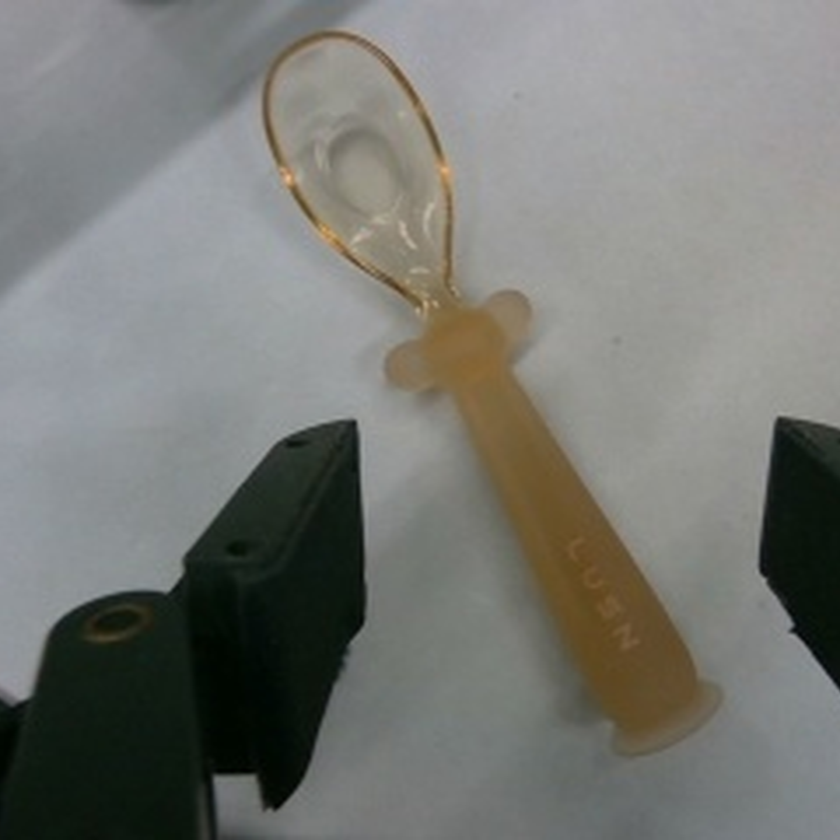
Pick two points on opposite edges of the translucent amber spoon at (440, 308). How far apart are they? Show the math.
Actual span ~ 14.0 cm
Edge pixels: (301, 44), (670, 744)
Apparent span = sqrt((670 - 301)**2 + (744 - 44)**2) = 791 px
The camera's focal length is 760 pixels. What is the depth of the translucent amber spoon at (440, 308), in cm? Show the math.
Distance = focal length * actual span / apparent span = 760 * 14.0 / 791 = 13.5 cm
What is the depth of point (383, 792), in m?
0.132
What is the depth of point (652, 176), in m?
0.145
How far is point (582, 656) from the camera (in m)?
0.125
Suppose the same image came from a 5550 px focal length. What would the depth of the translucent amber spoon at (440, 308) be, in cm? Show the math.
Distance = focal length * actual span / apparent span = 5550 * 14.0 / 791 = 98.2 cm
